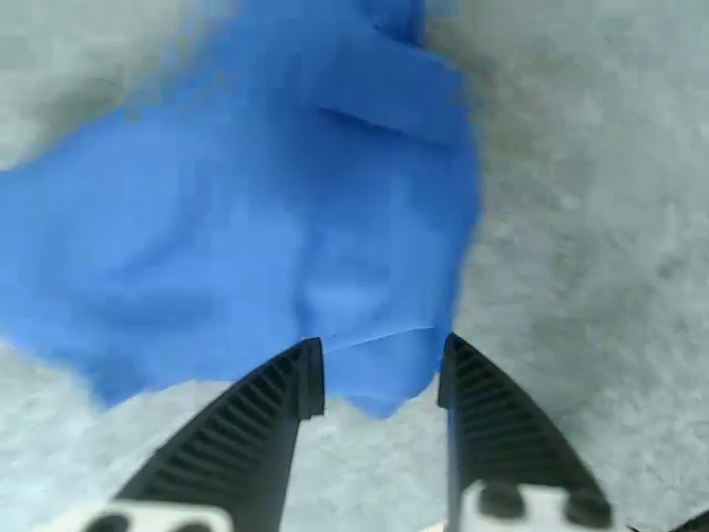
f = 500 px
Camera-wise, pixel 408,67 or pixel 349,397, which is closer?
Pixel 408,67.
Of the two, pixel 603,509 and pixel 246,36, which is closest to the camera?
Pixel 603,509.
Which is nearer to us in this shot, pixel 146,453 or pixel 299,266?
Pixel 299,266.
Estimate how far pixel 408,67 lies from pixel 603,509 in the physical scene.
About 6.3 inches.
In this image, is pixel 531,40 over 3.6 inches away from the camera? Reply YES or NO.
YES.
